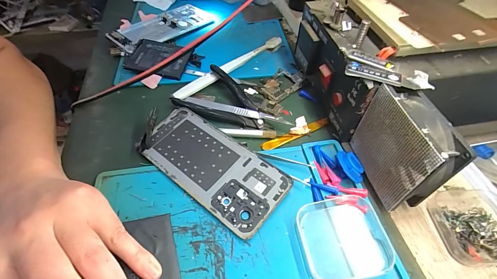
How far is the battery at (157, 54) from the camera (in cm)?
37.3
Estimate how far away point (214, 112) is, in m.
0.314
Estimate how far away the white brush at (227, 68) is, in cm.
36.1
